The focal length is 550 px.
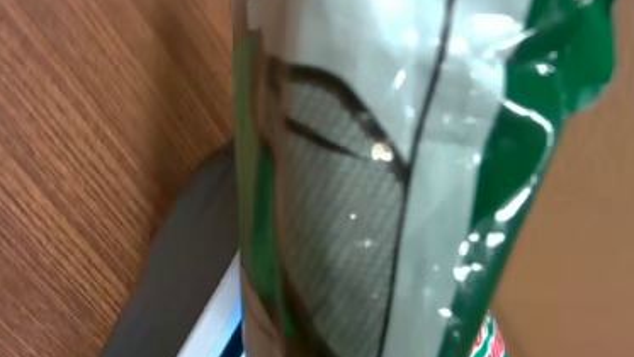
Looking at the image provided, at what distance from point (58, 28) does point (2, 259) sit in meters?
0.077

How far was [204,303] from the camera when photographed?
135 millimetres

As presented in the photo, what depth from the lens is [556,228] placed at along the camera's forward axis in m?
0.302

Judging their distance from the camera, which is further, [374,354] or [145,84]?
[145,84]

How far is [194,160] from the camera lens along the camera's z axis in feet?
0.717

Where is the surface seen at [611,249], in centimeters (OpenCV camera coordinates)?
(15.7, 3.8, 29.0)

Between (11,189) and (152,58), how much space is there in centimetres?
6.9

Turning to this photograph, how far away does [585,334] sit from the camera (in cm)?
34.1

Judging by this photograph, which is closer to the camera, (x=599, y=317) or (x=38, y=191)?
(x=38, y=191)

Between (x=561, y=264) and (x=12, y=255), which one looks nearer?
(x=12, y=255)

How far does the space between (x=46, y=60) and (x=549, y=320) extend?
0.319m

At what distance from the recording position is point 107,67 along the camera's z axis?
7.74 inches

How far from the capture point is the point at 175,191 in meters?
0.211

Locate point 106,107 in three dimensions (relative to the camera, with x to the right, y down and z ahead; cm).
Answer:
(-7.4, -2.5, 19.5)

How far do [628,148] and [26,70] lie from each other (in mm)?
249

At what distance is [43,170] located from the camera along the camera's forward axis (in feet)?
0.585

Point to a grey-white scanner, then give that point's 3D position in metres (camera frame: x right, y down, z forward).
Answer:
(179, 340), at (-0.033, 0.039, 0.136)

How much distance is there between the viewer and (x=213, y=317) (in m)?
0.133
